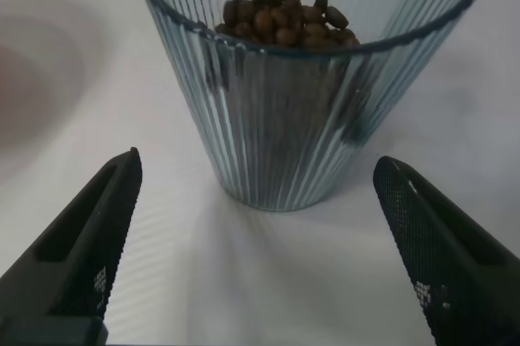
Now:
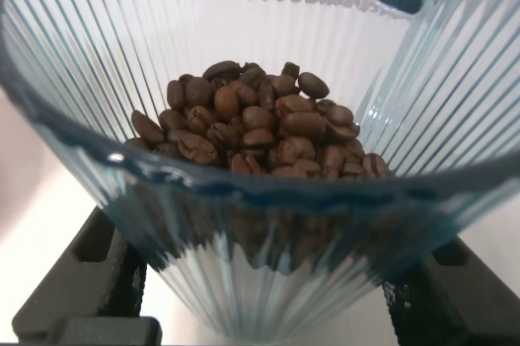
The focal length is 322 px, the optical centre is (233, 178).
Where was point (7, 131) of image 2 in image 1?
[53, 50]
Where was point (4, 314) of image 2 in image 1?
[66, 189]
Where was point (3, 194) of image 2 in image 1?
[55, 100]
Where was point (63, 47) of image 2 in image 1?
out of view
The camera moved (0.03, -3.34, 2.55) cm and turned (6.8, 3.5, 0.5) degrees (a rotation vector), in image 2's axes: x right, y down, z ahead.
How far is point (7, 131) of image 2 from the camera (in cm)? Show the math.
Same point in image 1: (53, 50)
Lens distortion: small
Without the rotation = (53, 50) rotated by (-6.8, -3.5, -0.5) degrees = (33, 90)
Parallax in y = 90 - 131 = -41 px
Pixels from centre = 90 - 178 = -88 px
Depth = (focal length * move down - pixels from centre * move ahead) / parallax = (322 * (-3.34) - (-88) * 2.55) / (-41) = (-1075.48 - (-224.4)) / (-41) = -851.08 / (-41) = 20.8 cm
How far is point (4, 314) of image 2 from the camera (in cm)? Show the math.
Same point in image 1: (66, 189)
Lens distortion: small
Without the rotation = (66, 189) rotated by (-6.8, -3.5, -0.5) degrees = (38, 230)
Parallax in y = 230 - 314 = -84 px
Pixels from centre = 230 - 178 = 52 px
Depth = (focal length * move down - pixels from centre * move ahead) / parallax = (322 * (-3.34) - 52 * 2.55) / (-84) = (-1075.48 - 132.6) / (-84) = -1208.08 / (-84) = 14.4 cm
